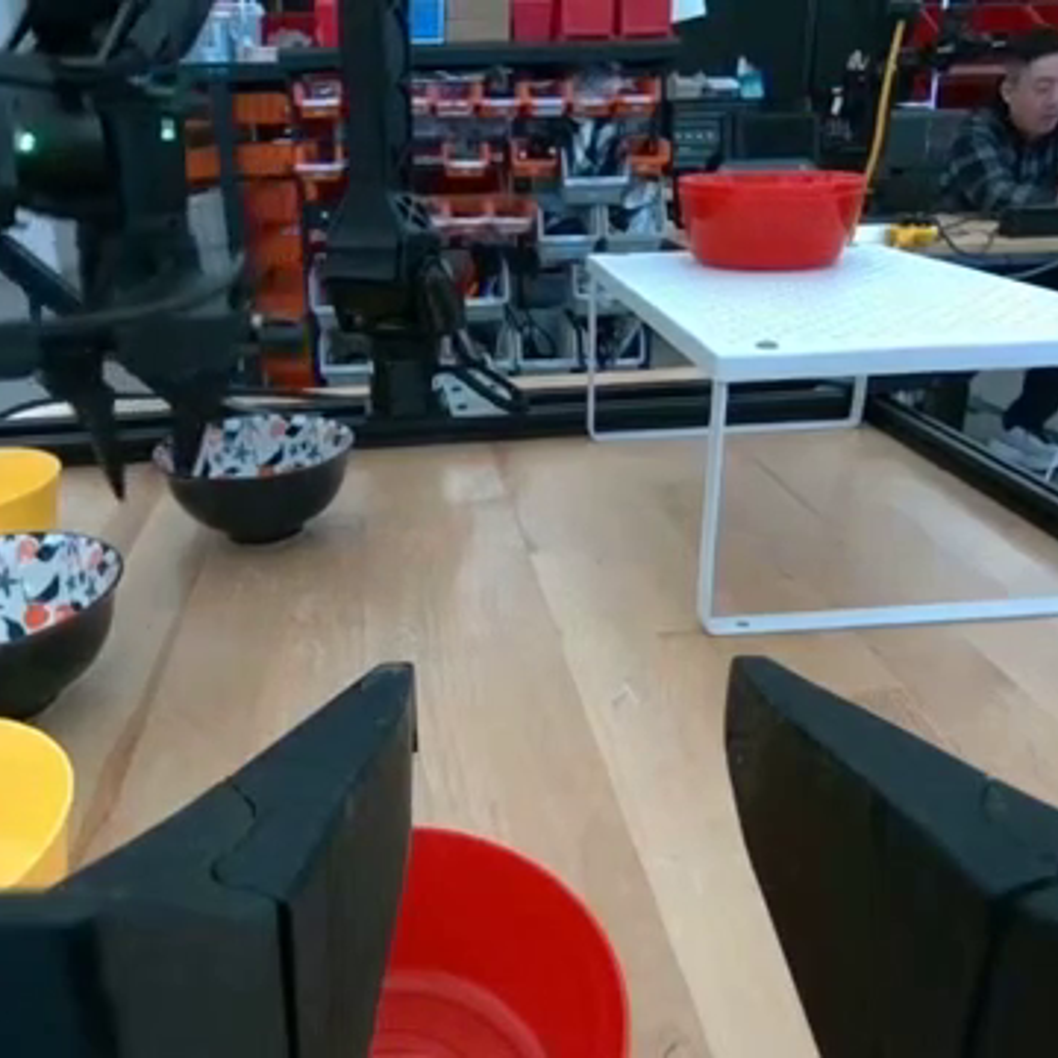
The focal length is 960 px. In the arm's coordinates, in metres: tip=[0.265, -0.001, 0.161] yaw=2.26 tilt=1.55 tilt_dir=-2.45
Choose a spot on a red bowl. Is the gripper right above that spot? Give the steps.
Red bowl: at (504, 985)
Where the gripper would land: below the image
Error right in the image ≈ -0.009 m
Error up in the image ≈ 0.105 m
Image right, in the arm's axes = (cos(yaw), sin(yaw)) = (cos(2.26), sin(2.26)) = (-0.636, 0.772)
Image up, in the arm's axes = (-sin(yaw), cos(yaw)) = (-0.772, -0.636)
Move = error right * image right + error up * image up = -0.009 * (-0.636, 0.772) + 0.105 * (-0.772, -0.636) = (-0.075, -0.074) m
New position = tip + move = (0.265, -0.001) + (-0.075, -0.074) = (0.190, -0.075) m
Length of the move = sqrt((-0.075)^2 + (-0.074)^2) = 0.105 m
Lined up (within 0.02 m)? 0.105 >= 0.02, so no
